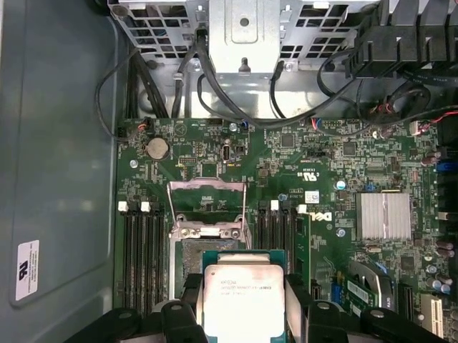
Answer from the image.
**Which side of the finned silver heatsink do I nudge, left or right, so it ends up closer to the middle of the image?
(1) left (2) right**
2

**If the camera wanted to lean toward the finned silver heatsink, which way would it lean, right or left?
(1) left (2) right**
2

**Is the green motherboard at pixel 299,171 farther from the right or left edge of the photo?
(1) left (2) right**
1

